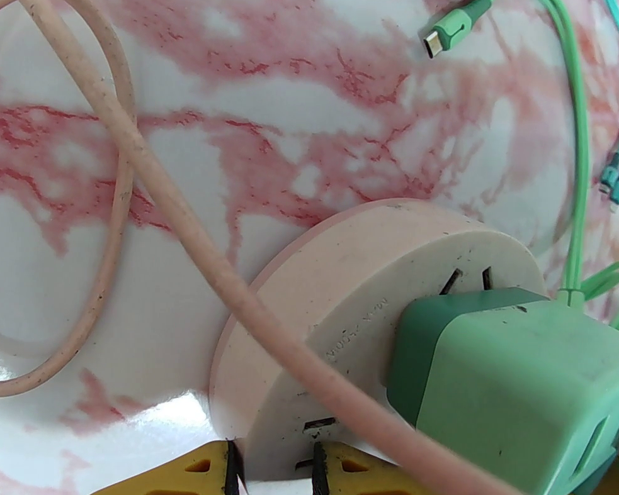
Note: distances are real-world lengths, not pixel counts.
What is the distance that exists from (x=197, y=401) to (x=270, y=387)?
0.119 ft

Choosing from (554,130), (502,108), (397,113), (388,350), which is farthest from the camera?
(554,130)

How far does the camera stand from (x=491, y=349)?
0.07 meters

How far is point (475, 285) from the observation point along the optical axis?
95mm

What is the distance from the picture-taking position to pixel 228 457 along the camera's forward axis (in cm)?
7.8

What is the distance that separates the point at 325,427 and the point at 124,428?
5.2 centimetres

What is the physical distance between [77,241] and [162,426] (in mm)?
54

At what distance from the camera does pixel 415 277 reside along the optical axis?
0.280ft

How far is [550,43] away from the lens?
0.14 metres

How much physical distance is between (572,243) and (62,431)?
231 millimetres

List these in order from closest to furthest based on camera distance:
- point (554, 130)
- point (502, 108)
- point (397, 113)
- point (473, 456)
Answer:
1. point (473, 456)
2. point (397, 113)
3. point (502, 108)
4. point (554, 130)

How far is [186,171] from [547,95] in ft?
0.49

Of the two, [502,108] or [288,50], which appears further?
[502,108]

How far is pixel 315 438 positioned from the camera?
0.09 metres

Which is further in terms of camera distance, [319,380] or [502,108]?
[502,108]

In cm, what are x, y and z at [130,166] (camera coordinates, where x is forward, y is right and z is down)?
(8.0, -3.6, -1.7)

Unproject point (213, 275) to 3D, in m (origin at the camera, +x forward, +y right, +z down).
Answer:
(0.095, -0.022, 0.006)

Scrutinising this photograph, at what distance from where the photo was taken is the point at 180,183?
87mm

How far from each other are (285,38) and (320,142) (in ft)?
0.09

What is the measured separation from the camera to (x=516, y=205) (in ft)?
0.50

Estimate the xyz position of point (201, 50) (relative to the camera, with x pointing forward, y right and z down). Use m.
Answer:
(0.081, -0.022, -0.042)

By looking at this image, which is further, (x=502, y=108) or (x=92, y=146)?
(x=502, y=108)

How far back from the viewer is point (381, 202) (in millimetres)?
111
